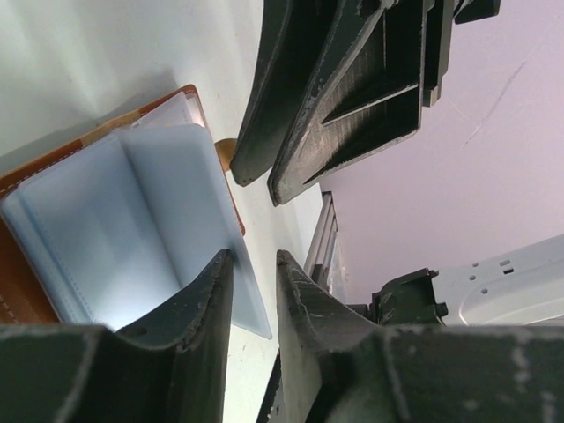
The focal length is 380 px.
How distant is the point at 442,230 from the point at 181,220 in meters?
0.631

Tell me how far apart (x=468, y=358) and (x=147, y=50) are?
8.22 inches

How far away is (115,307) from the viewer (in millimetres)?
136

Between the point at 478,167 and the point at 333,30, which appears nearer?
the point at 333,30

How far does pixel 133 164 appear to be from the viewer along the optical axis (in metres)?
0.154

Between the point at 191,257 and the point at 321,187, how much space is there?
557 mm

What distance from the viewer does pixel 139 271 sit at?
0.493ft

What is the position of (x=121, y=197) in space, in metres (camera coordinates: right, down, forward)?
(-0.064, -0.005, 0.146)

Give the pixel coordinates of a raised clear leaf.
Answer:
(176, 203)

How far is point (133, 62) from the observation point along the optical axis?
0.598 ft

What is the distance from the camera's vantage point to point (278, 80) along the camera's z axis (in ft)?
0.557

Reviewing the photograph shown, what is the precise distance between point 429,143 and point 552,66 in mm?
182

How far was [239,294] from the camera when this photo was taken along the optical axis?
151 mm

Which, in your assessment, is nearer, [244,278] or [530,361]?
[530,361]

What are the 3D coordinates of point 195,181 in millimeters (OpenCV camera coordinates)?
(-32, -11, 137)

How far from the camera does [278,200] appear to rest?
6.14 inches

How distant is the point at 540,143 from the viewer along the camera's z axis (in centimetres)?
59.4

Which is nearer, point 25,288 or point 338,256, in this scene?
point 25,288
